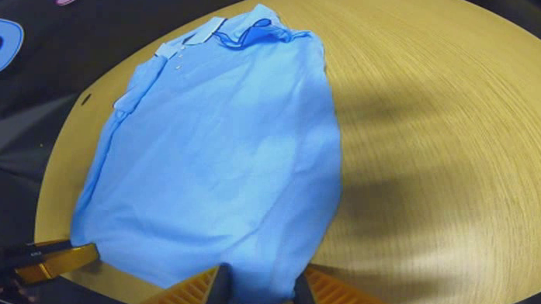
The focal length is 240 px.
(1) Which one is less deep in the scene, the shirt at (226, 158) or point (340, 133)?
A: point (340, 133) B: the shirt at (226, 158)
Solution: A
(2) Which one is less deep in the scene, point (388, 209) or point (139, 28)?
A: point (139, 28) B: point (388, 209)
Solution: B
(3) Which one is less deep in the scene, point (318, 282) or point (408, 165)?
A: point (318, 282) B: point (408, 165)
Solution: A
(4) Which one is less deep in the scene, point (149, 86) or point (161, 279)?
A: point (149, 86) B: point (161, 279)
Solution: B
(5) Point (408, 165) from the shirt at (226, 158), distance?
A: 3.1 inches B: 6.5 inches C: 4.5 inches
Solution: B
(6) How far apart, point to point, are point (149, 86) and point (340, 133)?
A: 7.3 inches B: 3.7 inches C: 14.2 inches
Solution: C
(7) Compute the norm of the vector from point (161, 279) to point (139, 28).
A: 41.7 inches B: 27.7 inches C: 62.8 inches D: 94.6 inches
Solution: B
